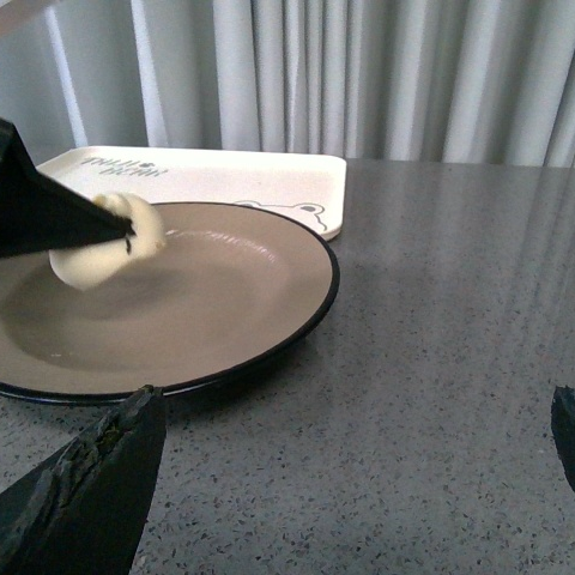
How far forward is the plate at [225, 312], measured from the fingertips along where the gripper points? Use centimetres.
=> About 18.3 centimetres, forward only.
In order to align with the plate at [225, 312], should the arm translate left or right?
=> Easy: left.
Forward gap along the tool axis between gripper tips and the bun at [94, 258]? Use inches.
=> It's 6.5 inches.
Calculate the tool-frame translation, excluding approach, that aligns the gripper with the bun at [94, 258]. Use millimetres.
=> Move 130 millimetres left and 47 millimetres down.
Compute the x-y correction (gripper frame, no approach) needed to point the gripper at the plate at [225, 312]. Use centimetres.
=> You'd move 6.2 centimetres left and 9.4 centimetres down.
